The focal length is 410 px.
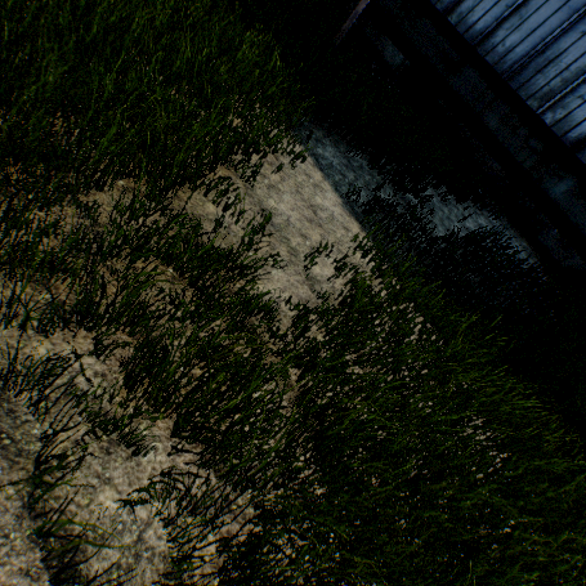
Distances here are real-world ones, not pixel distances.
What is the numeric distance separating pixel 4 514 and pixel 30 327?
1048mm

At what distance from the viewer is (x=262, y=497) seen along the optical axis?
9.28 ft

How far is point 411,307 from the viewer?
5306 mm

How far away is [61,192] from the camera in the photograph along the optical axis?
3128 mm

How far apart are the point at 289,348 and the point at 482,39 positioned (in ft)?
42.9

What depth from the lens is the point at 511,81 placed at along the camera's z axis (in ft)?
39.2

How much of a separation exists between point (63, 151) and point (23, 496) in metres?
2.50

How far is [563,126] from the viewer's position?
11.5 meters

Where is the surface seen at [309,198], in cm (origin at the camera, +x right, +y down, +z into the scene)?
(23, -132, 567)

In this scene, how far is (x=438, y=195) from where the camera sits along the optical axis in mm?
9146

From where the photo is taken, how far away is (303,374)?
365 centimetres

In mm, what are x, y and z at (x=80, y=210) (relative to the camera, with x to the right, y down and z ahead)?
(-1713, -669, 3270)

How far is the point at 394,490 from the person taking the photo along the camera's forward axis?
3410 millimetres

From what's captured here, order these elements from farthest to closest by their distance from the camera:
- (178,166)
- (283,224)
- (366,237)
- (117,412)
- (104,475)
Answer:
(366,237) > (283,224) > (178,166) > (117,412) > (104,475)

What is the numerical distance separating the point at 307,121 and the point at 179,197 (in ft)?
10.9

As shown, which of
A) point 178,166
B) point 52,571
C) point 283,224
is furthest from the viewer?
point 283,224

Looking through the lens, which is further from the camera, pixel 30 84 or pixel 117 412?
pixel 30 84

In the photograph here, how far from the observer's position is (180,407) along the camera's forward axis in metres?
2.76

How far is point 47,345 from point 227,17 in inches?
244

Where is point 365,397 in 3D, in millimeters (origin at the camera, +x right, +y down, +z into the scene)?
(670, 962, 3912)

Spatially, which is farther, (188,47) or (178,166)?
(188,47)

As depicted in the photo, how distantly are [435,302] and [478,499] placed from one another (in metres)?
2.43

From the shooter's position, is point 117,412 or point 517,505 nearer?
point 117,412
